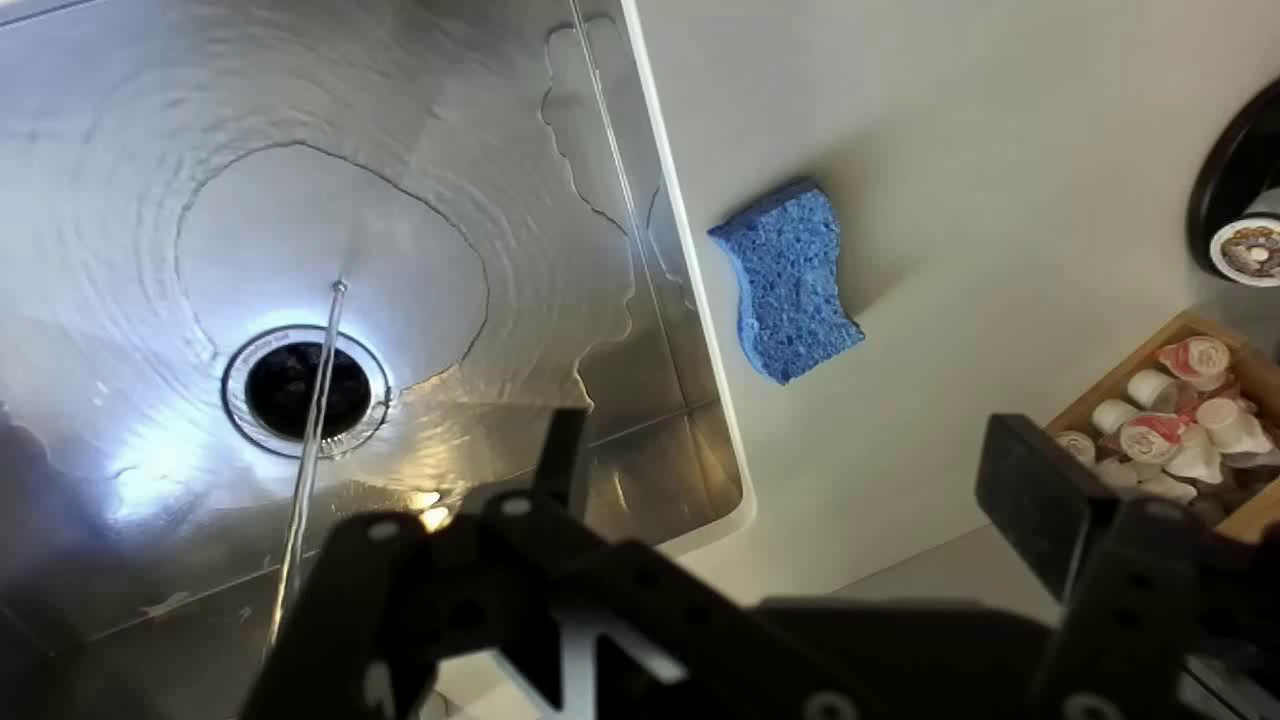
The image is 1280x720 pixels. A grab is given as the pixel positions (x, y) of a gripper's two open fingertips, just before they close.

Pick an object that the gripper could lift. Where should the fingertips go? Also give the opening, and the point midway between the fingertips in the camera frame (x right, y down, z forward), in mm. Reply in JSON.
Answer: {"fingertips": [[717, 310], [844, 254]], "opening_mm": 84, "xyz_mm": [80, -47, 434]}

